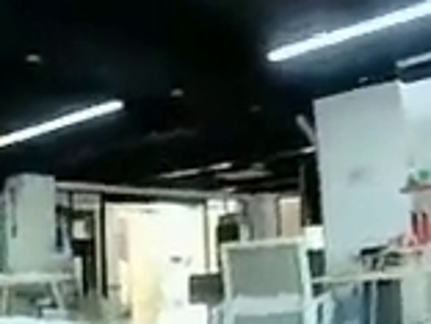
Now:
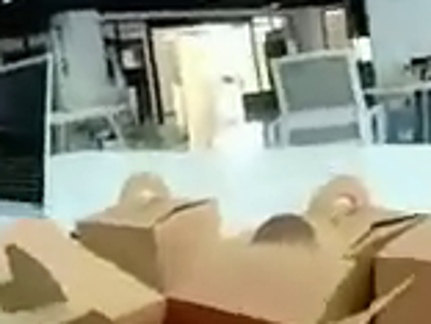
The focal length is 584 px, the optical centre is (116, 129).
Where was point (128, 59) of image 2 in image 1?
[78, 229]
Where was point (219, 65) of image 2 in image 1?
[169, 244]
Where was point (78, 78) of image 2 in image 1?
[25, 242]
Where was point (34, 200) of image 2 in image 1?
out of view
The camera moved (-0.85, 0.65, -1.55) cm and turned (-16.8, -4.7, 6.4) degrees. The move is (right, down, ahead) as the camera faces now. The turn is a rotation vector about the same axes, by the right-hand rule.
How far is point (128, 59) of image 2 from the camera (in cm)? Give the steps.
Match in image 1: (78, 229)
Lens distortion: small
Without the rotation = (78, 229) rotated by (16.8, 4.7, -6.4) degrees = (128, 58)
Shift in y = 58 - 59 = -1 px, too small to triangulate
Depth by eye ≈ 550.0 cm
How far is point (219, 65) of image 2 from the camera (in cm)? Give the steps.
Match in image 1: (169, 244)
Lens distortion: small
Without the rotation = (169, 244) rotated by (16.8, 4.7, -6.4) degrees = (220, 62)
Shift in y = 62 - 65 = -3 px, too small to triangulate
Depth by eye ≈ 540.9 cm
